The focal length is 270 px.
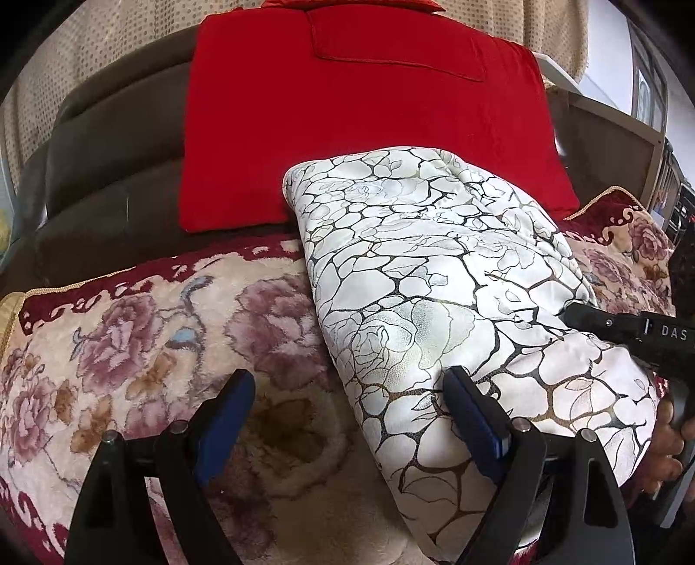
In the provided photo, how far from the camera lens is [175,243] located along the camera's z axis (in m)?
0.349

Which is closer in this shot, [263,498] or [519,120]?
[263,498]

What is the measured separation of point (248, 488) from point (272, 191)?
14.98 inches

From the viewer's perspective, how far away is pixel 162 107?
30.9cm

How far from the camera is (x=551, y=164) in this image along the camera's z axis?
47.7 centimetres

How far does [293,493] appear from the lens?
0.400 ft

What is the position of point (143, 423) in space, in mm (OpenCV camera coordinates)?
(-143, 88, 133)

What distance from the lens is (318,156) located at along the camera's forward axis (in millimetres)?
391

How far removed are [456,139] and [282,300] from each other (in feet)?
1.508

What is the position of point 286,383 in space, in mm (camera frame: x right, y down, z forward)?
(-43, 60, 179)

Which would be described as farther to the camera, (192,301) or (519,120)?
(519,120)

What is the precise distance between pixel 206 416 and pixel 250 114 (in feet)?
1.487

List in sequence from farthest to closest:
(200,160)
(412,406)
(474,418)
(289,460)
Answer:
1. (200,160)
2. (289,460)
3. (412,406)
4. (474,418)

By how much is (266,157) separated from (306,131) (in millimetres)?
83

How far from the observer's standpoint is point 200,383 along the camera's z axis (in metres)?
0.164

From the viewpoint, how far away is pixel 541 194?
48.0cm

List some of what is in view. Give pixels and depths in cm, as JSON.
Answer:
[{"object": "floral plush sofa cover", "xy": [130, 348], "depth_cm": 20.0}, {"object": "red cushion cover", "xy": [356, 117], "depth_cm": 40.1}]

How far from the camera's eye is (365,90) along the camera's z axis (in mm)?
394
